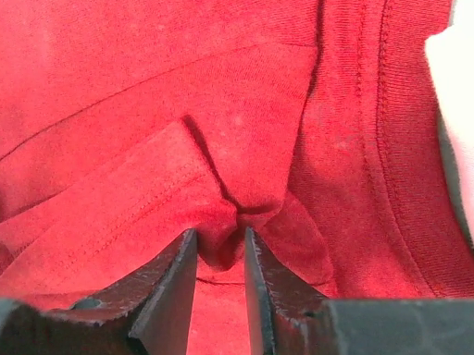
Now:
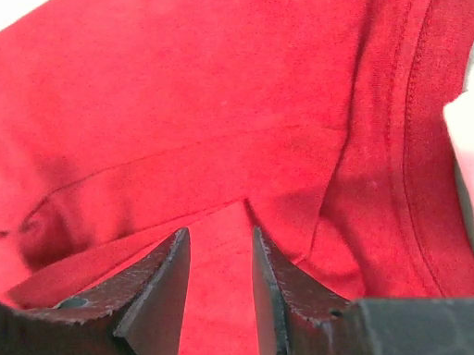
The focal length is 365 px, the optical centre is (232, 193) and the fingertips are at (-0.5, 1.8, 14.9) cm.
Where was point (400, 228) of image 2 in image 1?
[374, 197]
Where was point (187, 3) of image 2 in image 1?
out of view
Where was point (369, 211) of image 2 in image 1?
[339, 175]
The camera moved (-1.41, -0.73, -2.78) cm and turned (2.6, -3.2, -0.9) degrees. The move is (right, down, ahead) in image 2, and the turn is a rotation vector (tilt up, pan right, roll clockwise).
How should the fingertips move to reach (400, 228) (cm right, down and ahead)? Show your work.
Match in image 1: (374, 197)
Lens distortion: small
With the camera's turn undone = (374, 197) rotated by (-2.6, 3.2, 0.9) degrees = (398, 216)
Parallax in y = 216 - 228 = -12 px
Pixels from centre = 216 - 193 = 23 px
Depth = (focal length * move down - pixels from centre * move ahead) / parallax = (365 * (-0.73) - 23 * (-2.78)) / (-12) = (-266.45 - (-63.94)) / (-12) = -202.51 / (-12) = 16.9 cm
Right of the camera = (x - centre x) * depth / focal length = (400 - 232) * 16.9 / 365 = 7.8 cm
Down from the camera = (y - centre y) * depth / focal length = (228 - 193) * 16.9 / 365 = 1.6 cm
From the fingertips = (right, down, depth) - fingertips = (7.8, 1.6, 16.9) - (-0.5, 1.8, 14.9) = (8.3, -0.2, 2.0) cm
If I closed now, would that point be between the fingertips? no
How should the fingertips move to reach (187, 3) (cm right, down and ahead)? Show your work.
Match in image 1: out of view, so can't triangulate
Depth ~ 17.2 cm
Right of the camera = (x - centre x) * depth / focal length = (187 - 232) * 17.2 / 365 = -2.1 cm
Down from the camera = (y - centre y) * depth / focal length = (3 - 193) * 17.2 / 365 = -9.0 cm
From the fingertips = (right, down, depth) - fingertips = (-2.1, -9.0, 17.2) - (-0.5, 1.8, 14.9) = (-1.6, -10.8, 2.3) cm
If I closed now, would that point be between the fingertips? no
